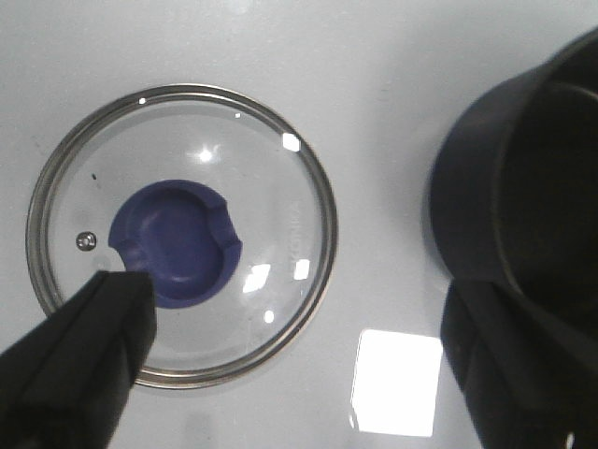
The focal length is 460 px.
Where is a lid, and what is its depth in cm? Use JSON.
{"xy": [185, 184], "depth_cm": 21.4}
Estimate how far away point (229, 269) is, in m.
0.22
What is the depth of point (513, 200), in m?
0.29
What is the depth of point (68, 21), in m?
0.26
